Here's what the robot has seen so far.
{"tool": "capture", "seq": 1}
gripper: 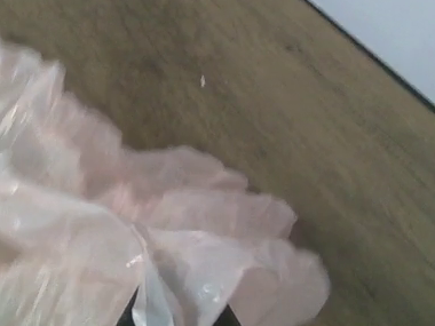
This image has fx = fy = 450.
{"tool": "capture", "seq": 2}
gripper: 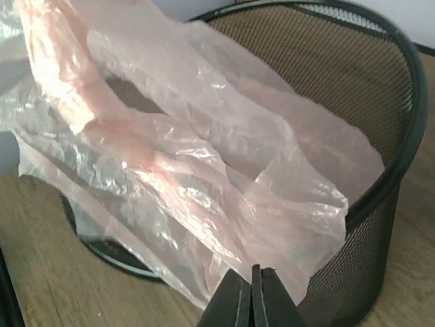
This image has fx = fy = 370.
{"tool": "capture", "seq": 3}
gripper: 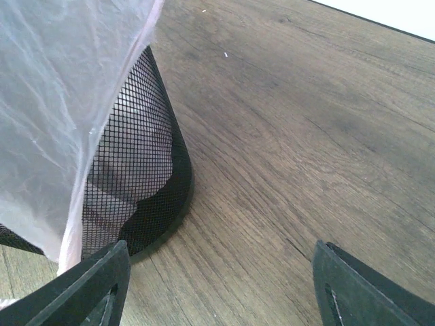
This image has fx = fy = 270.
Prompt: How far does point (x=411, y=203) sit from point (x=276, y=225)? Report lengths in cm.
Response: 14.2 cm

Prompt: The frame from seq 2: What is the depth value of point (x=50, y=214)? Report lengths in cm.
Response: 62.6 cm

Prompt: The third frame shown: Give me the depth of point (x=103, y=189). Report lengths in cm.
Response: 20.9 cm

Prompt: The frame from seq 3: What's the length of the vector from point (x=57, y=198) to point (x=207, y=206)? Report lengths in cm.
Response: 17.6 cm

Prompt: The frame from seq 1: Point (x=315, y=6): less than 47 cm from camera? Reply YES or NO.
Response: NO

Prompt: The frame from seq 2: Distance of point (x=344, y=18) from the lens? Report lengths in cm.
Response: 25.2 cm

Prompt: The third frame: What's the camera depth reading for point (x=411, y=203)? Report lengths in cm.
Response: 27.4 cm

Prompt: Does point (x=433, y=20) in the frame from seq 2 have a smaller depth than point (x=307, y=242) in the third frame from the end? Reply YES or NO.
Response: NO

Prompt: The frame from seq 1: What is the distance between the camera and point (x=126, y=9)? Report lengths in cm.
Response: 59.9 cm

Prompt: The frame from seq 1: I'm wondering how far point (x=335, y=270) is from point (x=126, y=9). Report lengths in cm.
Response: 42.4 cm

